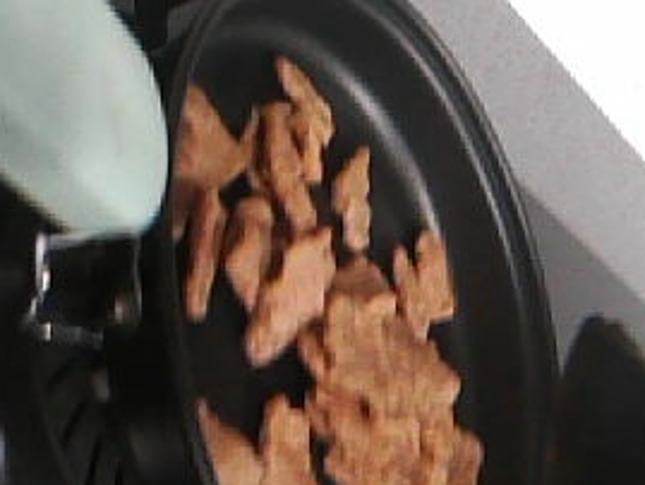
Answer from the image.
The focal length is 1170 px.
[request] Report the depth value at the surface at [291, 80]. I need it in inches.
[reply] 11 in
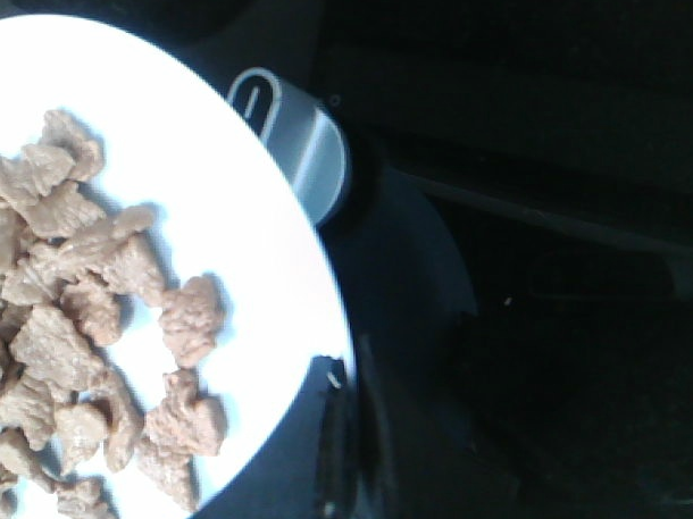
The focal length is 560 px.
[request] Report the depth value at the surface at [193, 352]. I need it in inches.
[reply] 5 in
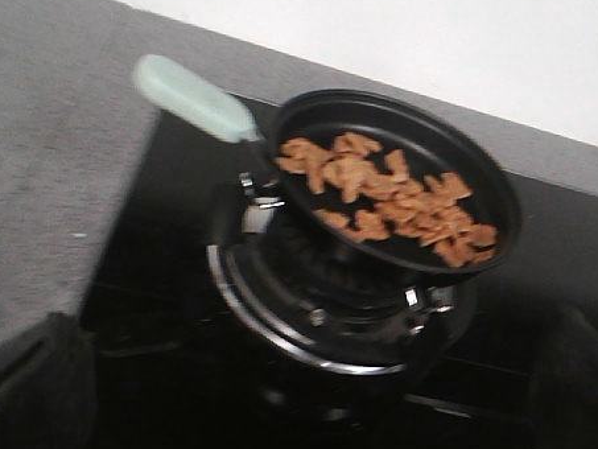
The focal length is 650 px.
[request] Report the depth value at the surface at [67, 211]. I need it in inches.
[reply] 16 in
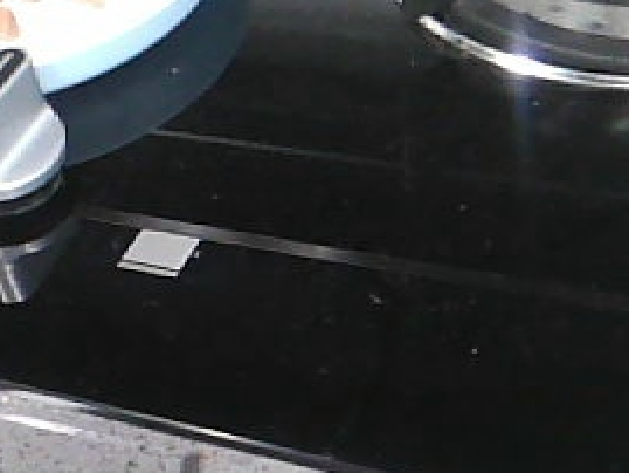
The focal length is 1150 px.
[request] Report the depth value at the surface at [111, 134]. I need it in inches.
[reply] 15 in
